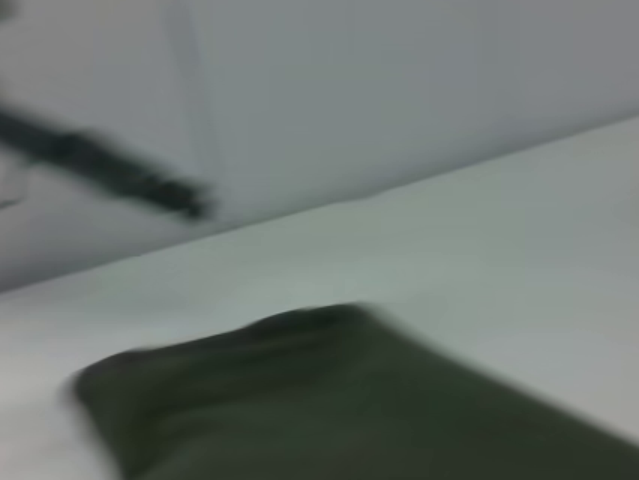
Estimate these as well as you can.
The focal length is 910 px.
**Question:** Estimate the true distance between point (470, 141) and point (219, 386). I need it in centimeters.
**Answer:** 57.9 cm

**Question:** From where this photo was taken, how far away is point (53, 23) (centimeters)?
**Answer:** 82.0 cm

**Question:** Is point (219, 386) set back farther from the camera than point (387, 303)?
**Answer:** no

**Question:** Depth-wise, how much farther is point (470, 141) than point (564, 404) (centimeters)?
**Answer:** 55.3 cm

**Question:** What's the distance from my viewpoint to point (48, 348) (centimeters)?
**Answer:** 68.6 cm

